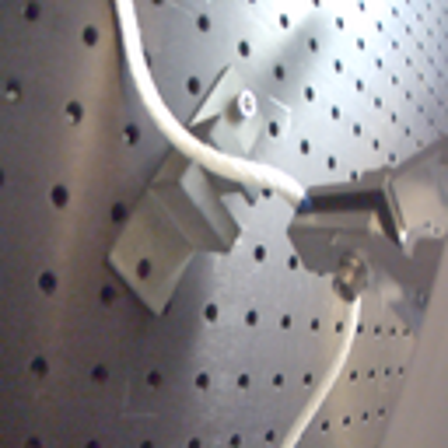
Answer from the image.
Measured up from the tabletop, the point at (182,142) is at 2.3 cm.
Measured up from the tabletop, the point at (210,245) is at 1.8 cm.
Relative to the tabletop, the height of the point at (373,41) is 0.0 cm.
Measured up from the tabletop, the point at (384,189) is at 7.7 cm.
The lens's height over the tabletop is 13.6 cm.
